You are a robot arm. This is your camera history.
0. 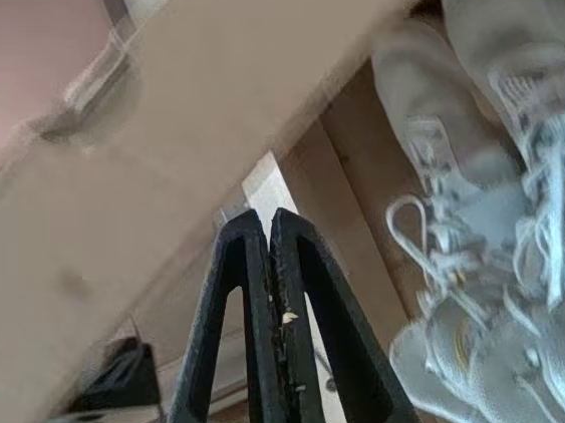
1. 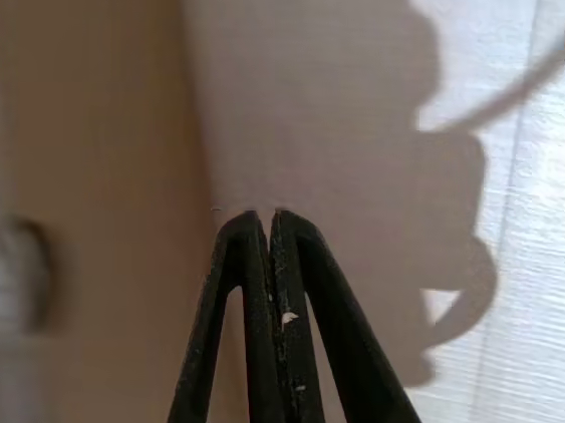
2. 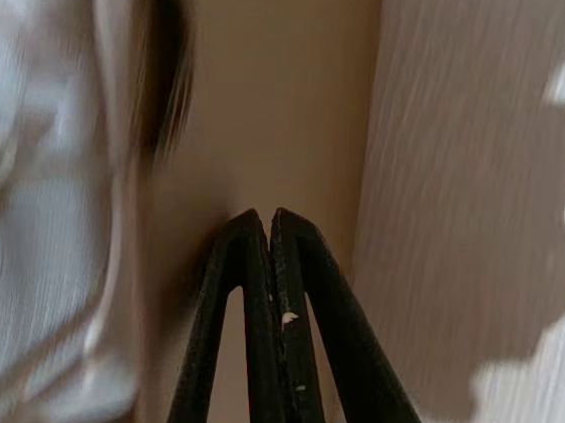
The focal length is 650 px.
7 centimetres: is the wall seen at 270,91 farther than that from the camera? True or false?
True
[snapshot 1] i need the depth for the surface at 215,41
24.4 centimetres
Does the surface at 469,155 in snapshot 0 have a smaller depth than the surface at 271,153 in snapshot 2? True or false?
False
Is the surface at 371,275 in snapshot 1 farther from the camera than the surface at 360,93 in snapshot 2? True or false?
True
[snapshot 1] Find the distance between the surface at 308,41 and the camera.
23.8 centimetres
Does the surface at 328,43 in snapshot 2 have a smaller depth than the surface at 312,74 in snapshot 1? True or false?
True
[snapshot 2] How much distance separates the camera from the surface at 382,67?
20.1 centimetres
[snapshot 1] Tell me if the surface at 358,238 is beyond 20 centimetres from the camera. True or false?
True
